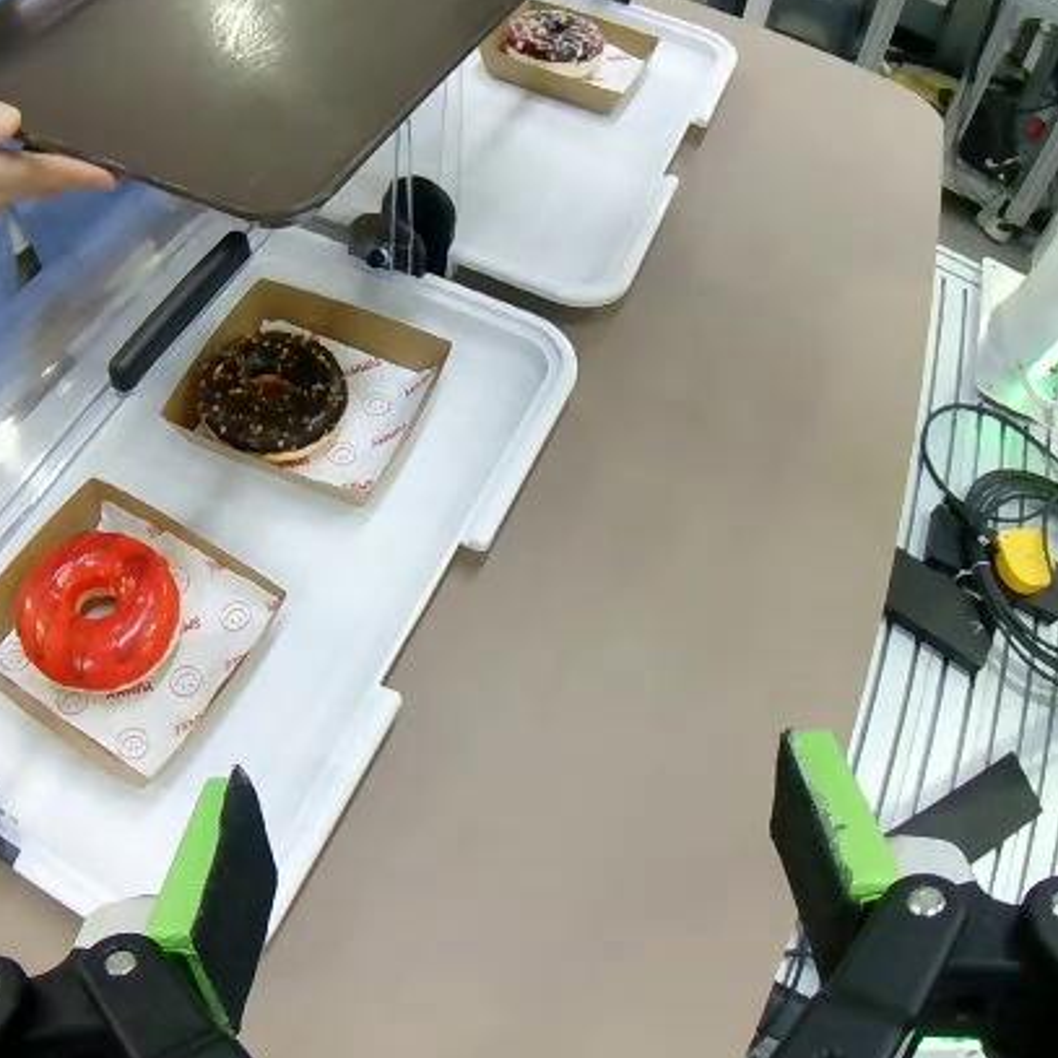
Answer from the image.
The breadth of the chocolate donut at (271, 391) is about 9cm.
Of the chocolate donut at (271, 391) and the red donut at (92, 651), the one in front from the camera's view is the red donut.
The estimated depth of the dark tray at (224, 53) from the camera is 45cm.
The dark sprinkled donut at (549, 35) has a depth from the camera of 81cm.
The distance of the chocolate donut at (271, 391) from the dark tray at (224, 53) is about 21cm.
